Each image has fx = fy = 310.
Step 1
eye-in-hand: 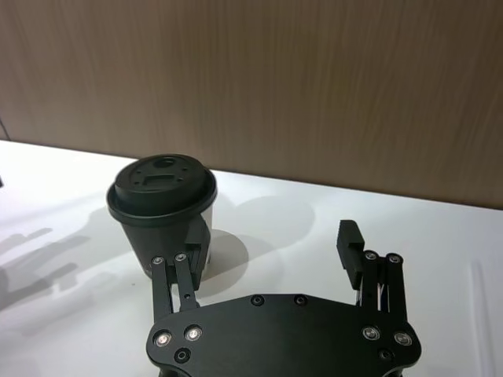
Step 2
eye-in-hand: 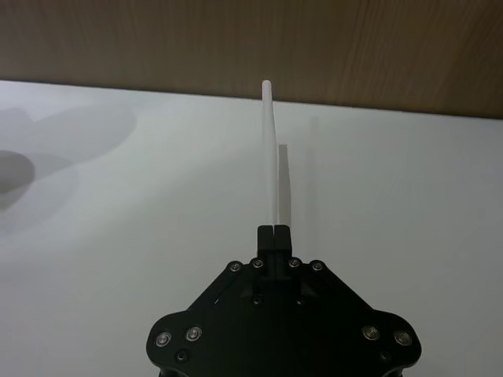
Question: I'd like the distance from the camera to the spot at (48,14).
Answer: 31.9 cm.

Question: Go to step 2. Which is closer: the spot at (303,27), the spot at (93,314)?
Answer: The spot at (93,314).

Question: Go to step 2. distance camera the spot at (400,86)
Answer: 35.9 cm.

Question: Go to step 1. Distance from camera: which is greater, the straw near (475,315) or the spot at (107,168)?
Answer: The spot at (107,168).

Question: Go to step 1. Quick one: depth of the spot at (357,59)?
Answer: 34.6 cm.

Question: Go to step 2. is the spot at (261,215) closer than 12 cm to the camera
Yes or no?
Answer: No.

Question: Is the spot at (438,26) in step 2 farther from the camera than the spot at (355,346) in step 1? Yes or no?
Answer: Yes.

